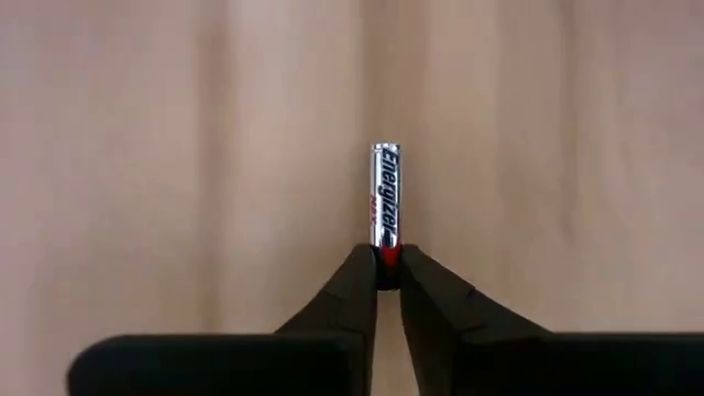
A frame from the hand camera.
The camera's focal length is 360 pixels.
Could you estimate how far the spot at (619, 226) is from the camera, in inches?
4.0 inches
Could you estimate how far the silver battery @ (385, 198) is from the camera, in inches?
3.6 inches
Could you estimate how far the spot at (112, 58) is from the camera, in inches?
3.5 inches
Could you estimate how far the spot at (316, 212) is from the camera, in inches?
3.7 inches
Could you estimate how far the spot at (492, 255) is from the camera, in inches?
3.9 inches
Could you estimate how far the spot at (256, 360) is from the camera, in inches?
1.4 inches
